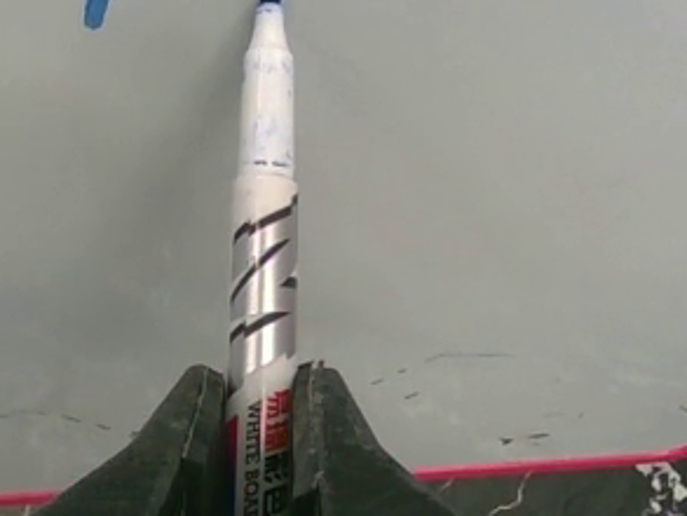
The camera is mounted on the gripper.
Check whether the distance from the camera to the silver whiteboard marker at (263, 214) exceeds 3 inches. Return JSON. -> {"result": true}
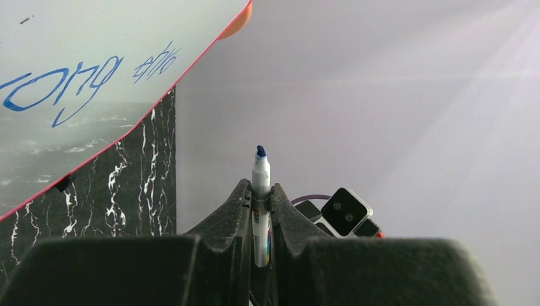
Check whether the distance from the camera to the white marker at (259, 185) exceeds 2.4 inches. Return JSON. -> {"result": true}
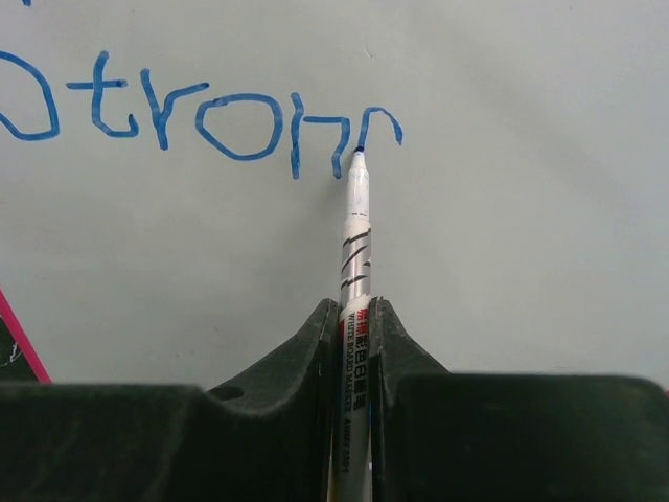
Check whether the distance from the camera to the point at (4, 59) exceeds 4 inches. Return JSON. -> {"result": true}
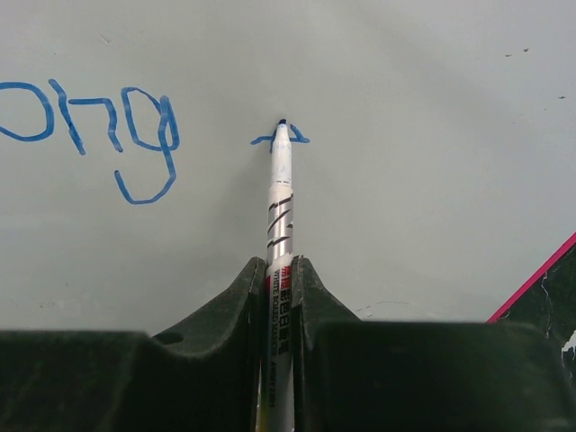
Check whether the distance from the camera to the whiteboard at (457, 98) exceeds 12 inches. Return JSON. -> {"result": false}
